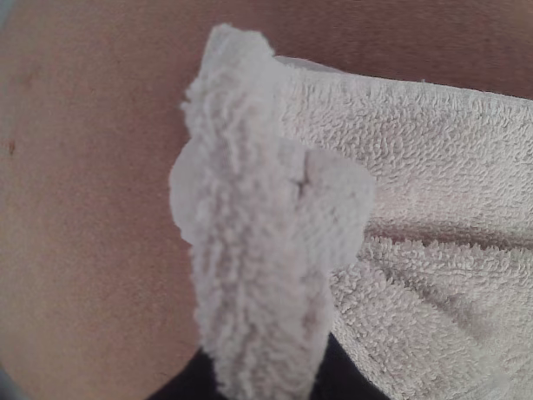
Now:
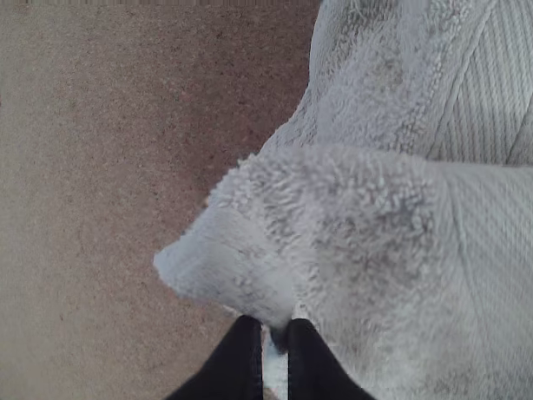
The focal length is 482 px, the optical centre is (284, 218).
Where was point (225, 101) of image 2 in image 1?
[139, 131]
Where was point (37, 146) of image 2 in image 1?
[41, 170]
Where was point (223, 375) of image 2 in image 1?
on the gripper
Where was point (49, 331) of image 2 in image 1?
[44, 295]
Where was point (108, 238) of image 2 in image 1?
[82, 219]
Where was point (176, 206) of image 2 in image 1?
[116, 192]
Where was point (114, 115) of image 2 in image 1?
[86, 146]
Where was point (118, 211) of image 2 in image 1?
[87, 201]
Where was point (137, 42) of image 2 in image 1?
[98, 103]
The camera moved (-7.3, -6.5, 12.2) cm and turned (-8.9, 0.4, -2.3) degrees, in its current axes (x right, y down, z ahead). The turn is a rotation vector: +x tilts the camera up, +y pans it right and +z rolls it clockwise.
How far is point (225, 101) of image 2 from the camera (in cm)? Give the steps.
In image 1: (139, 131)
Lens distortion: too large to triangulate
Depth by eye ≈ 16.4 cm
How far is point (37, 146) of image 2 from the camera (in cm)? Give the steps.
In image 1: (41, 170)
Lens distortion: too large to triangulate
Depth by eye ≈ 22.8 cm
